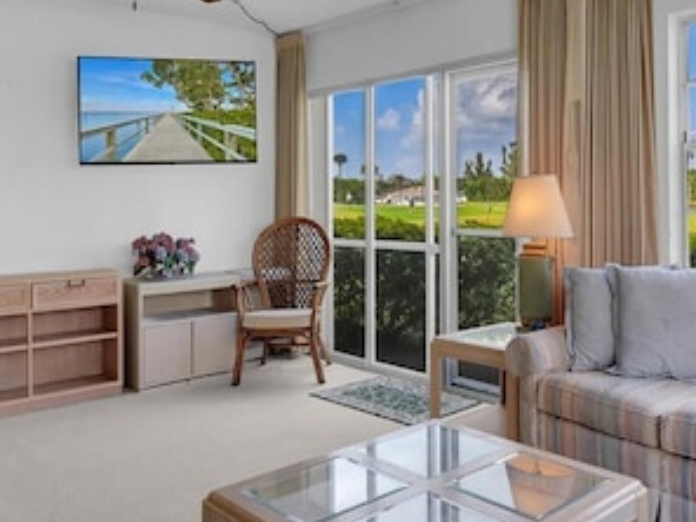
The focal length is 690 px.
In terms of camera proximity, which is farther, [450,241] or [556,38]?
[450,241]

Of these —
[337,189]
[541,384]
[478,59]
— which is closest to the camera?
[541,384]

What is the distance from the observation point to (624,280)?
287 centimetres

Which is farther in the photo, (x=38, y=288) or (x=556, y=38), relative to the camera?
(x=38, y=288)

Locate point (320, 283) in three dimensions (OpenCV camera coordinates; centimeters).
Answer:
(-14, 14, 510)

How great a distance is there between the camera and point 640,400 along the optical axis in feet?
8.18

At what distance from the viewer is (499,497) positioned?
77.6 inches

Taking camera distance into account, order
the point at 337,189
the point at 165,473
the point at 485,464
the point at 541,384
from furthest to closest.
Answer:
1. the point at 337,189
2. the point at 165,473
3. the point at 541,384
4. the point at 485,464

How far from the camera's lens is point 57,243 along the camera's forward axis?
510 cm

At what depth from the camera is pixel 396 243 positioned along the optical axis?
197 inches

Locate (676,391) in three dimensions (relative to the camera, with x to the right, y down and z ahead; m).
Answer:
(1.29, 0.51, 2.54)

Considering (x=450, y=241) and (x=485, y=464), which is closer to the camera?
(x=485, y=464)

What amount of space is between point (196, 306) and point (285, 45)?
2159 millimetres

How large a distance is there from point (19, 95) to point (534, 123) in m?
3.34

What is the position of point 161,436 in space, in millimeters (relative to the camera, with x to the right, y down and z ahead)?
(-937, 914, 4043)

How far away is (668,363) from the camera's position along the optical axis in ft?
8.82

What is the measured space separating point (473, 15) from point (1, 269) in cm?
342

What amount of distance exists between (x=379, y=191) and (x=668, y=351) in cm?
282

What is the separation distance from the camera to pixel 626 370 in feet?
9.14

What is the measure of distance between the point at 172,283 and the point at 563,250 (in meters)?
2.73

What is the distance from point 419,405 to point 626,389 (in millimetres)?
1777

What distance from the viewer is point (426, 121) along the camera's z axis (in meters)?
4.66

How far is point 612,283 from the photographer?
2943mm
